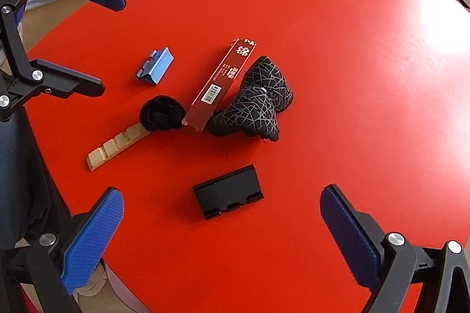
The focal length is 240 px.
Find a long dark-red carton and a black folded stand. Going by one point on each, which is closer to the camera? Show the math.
Long dark-red carton: pixel (222, 84), depth: about 17.9 cm
Black folded stand: pixel (228, 191), depth: about 14.3 cm
Comparison: 14.3 < 17.9
Closer to the camera: black folded stand
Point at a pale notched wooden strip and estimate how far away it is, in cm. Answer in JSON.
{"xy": [116, 144], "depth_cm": 17.0}
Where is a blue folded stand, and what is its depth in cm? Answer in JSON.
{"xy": [155, 65], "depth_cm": 19.2}
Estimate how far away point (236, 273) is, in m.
0.13
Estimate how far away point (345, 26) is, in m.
0.23
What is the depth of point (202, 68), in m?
0.20
